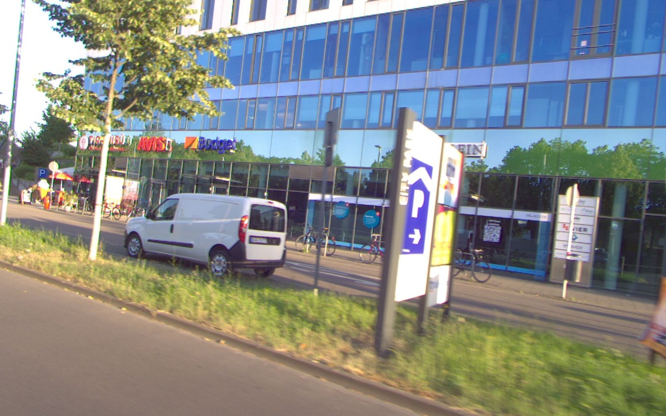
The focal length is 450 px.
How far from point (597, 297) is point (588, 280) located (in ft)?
4.64

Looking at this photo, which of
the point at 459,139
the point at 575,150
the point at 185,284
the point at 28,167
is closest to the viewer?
the point at 185,284

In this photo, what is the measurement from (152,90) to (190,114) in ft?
2.79

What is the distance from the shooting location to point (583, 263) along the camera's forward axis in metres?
15.6

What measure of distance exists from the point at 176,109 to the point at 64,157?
165 ft

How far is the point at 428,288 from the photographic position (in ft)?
21.2

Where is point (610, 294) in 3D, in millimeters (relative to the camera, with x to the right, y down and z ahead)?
(9247, 2797, 15163)

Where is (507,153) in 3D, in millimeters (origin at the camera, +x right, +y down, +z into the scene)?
(6759, -2036, 17658)

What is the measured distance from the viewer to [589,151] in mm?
16286

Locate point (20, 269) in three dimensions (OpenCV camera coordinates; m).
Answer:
(-5.68, 1.07, 7.87)

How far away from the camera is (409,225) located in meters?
5.79

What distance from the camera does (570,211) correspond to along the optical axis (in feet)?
52.2

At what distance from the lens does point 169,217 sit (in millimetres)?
11041

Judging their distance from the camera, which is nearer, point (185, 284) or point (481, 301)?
point (185, 284)

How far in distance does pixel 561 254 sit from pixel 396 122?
13182 millimetres

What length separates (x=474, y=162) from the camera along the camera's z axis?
719 inches

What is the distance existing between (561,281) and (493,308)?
700 centimetres

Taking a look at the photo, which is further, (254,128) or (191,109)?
(254,128)

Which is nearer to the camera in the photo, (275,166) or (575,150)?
(575,150)

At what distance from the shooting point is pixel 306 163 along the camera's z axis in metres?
22.3

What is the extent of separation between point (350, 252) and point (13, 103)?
45.0 feet

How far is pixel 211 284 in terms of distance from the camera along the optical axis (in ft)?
25.8

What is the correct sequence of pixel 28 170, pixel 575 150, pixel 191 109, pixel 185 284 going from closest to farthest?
pixel 185 284 → pixel 191 109 → pixel 575 150 → pixel 28 170
